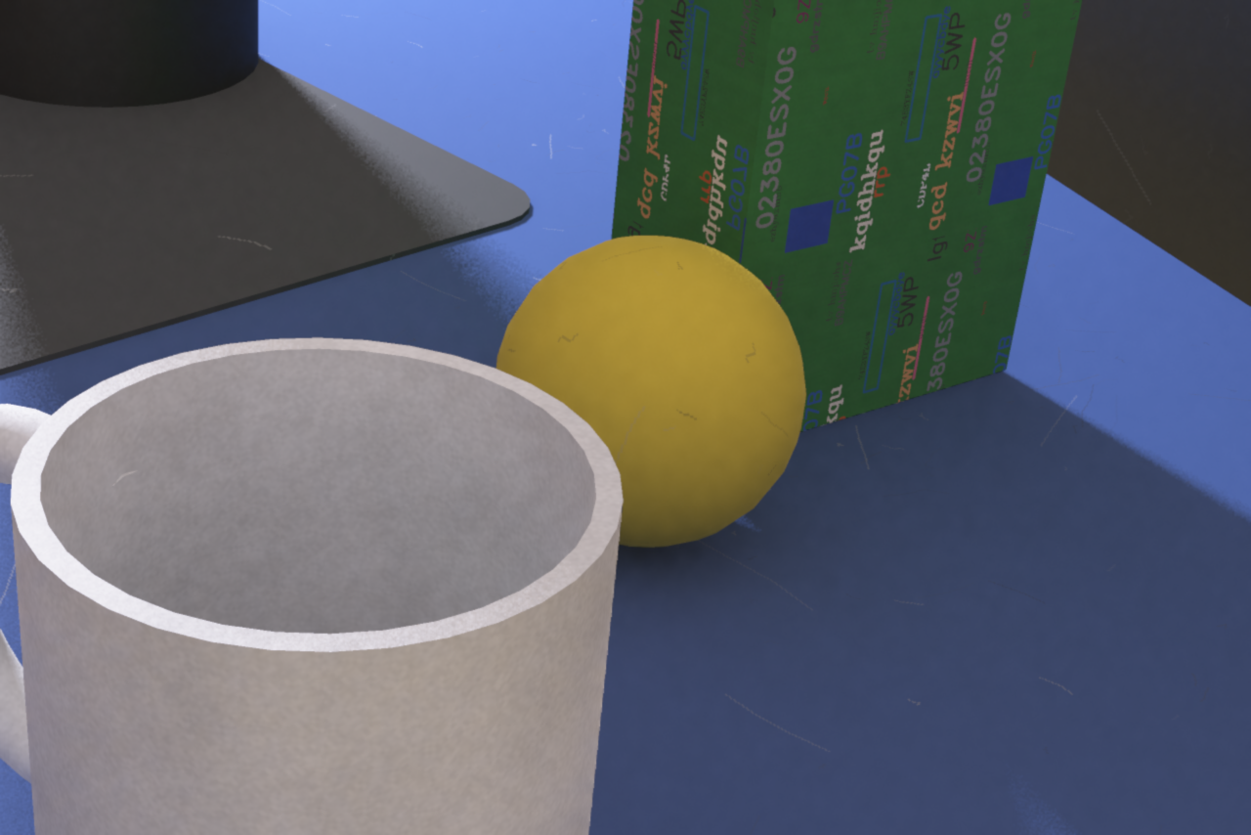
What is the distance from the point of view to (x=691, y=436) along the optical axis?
0.332 metres

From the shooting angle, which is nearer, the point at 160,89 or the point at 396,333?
the point at 396,333

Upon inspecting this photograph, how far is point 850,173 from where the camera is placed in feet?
1.252

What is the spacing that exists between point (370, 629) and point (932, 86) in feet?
0.585

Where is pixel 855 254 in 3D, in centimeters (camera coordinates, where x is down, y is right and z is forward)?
(-3.3, 4.6, 39.3)

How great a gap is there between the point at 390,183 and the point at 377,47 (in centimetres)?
11.1

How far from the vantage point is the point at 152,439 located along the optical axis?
0.240 m

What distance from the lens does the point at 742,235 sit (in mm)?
372

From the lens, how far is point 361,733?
0.644ft

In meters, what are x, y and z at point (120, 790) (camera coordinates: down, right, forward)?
(0.039, -0.053, 0.204)

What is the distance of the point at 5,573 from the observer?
33.9cm

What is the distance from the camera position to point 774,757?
31.4 cm

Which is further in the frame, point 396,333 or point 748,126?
point 396,333

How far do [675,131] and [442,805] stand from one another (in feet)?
0.667

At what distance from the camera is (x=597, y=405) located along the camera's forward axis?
331 millimetres

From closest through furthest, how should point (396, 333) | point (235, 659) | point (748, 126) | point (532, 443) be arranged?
1. point (235, 659)
2. point (532, 443)
3. point (748, 126)
4. point (396, 333)

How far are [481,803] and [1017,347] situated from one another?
274 mm
